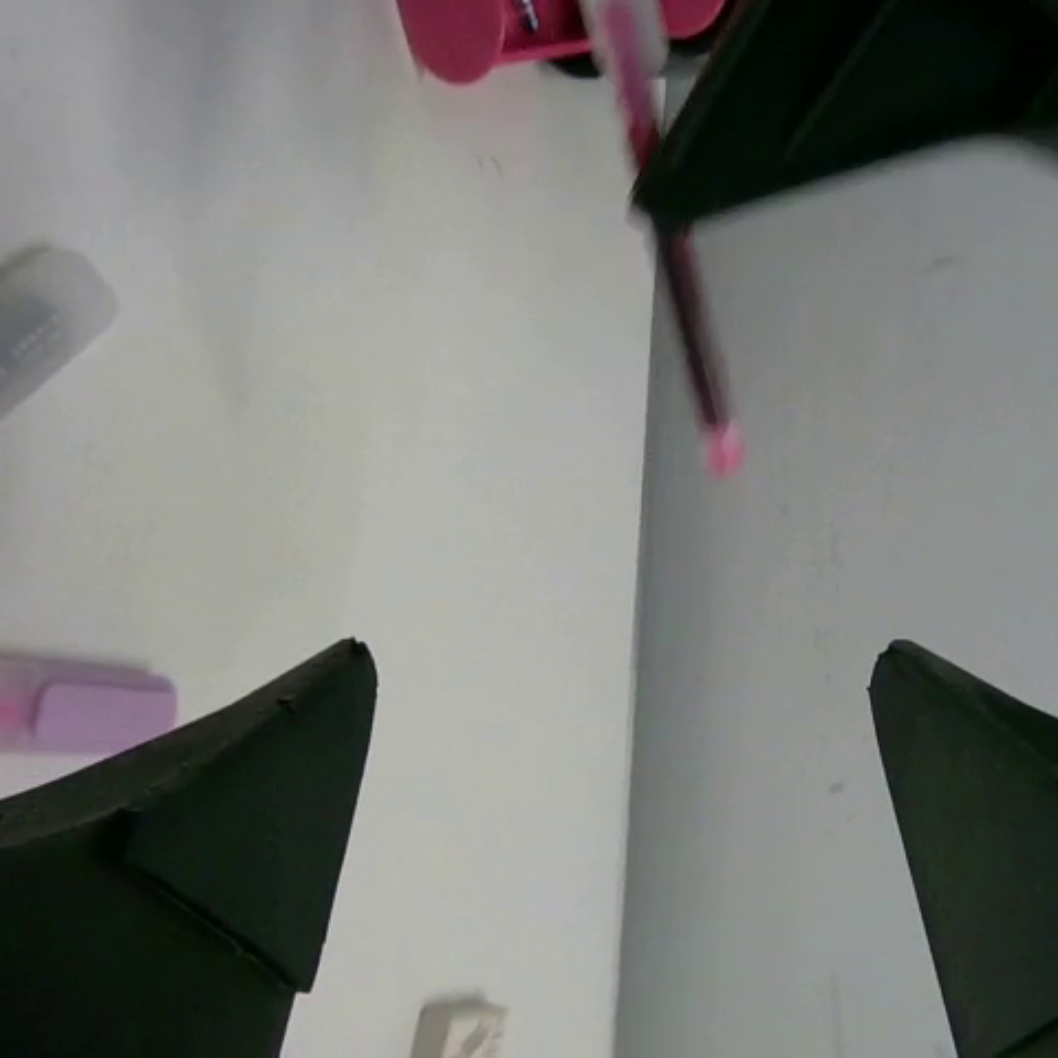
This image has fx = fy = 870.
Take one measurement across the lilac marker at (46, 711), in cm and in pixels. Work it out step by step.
Actual size ≈ 2.4 cm
Endpoints: (45, 750), (48, 659)
Size in pixels = √((48 - 45)² + (750 - 659)²) = 91 px
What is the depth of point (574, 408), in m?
0.525
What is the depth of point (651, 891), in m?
0.669
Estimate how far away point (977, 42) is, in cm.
18.6
